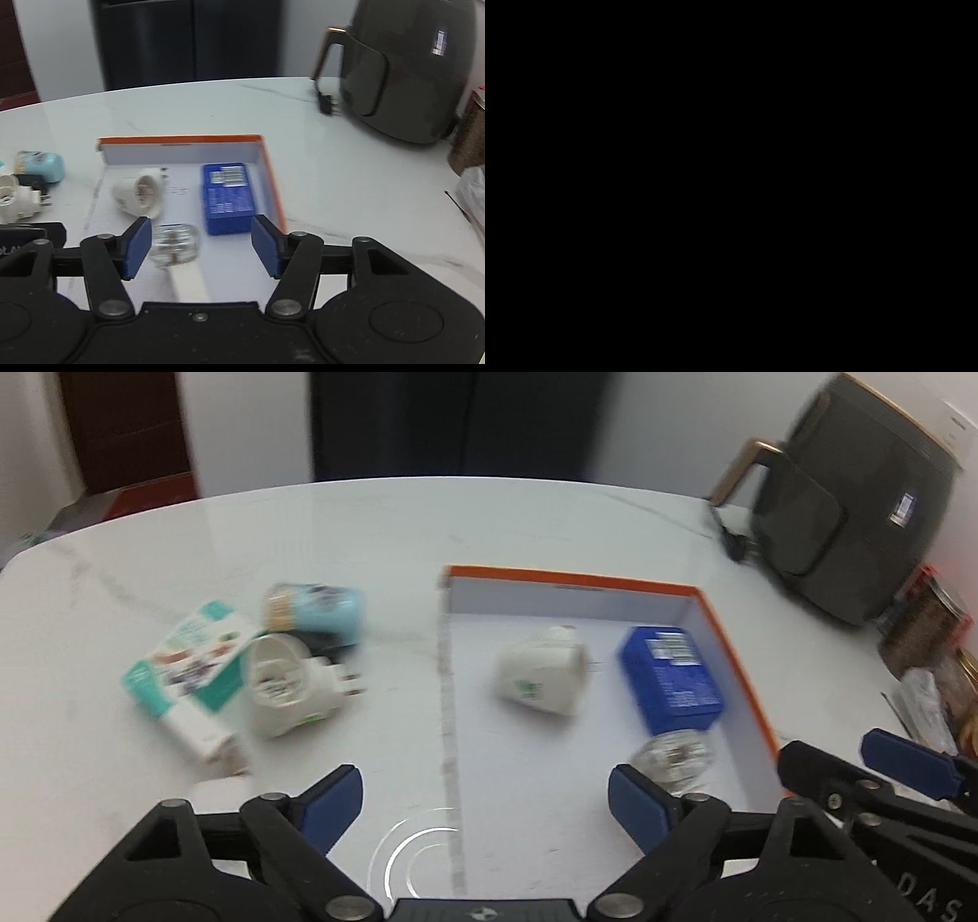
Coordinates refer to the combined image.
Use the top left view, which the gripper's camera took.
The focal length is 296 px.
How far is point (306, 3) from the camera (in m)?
1.089
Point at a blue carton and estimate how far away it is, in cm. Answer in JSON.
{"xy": [228, 198], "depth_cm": 33.0}
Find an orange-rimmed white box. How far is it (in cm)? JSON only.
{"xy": [271, 178], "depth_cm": 33.5}
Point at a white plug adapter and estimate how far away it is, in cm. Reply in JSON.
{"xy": [140, 191], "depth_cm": 32.2}
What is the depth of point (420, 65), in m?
0.350
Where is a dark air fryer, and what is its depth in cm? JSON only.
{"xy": [411, 52], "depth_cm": 35.0}
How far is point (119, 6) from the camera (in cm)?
115.7
